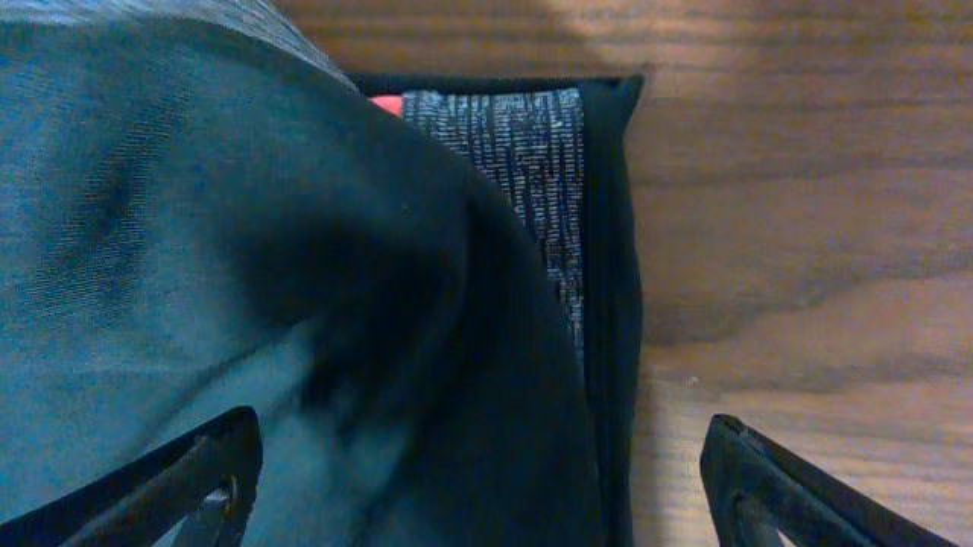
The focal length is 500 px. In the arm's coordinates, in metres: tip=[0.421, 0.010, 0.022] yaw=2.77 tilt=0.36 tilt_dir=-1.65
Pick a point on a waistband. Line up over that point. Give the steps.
Waistband: pixel (494, 137)
Going straight down, the gripper lands at: (496, 395)
Error right in the picture ~ 0.002 m
Error up in the picture ~ 0.062 m
Picture right, in the arm's axes = (cos(yaw), sin(yaw)) = (cos(2.77), sin(2.77)) = (-0.932, 0.363)
Picture up, in the arm's axes = (-sin(yaw), cos(yaw)) = (-0.363, -0.932)
Move = error right * picture right + error up * picture up = 0.002 * (-0.932, 0.363) + 0.062 * (-0.363, -0.932) = (-0.024, -0.057) m
Goal = tip + move = (0.421, 0.010) + (-0.024, -0.057) = (0.397, -0.047) m
Distance to move = sqrt((-0.024)**2 + (-0.057)**2) = 0.062 m
Lined up to begin with (within 0.02 m)? 0.062 >= 0.02, so no
